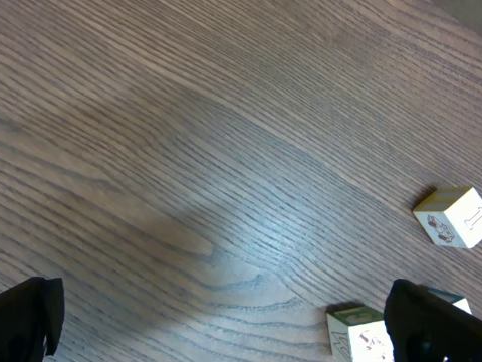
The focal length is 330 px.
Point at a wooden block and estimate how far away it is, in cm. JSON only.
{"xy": [362, 342], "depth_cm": 19.6}
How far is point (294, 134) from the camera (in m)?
0.234
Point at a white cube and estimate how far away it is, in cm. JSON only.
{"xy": [457, 220], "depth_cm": 21.2}
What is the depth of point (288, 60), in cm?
23.9
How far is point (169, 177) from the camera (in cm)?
21.9
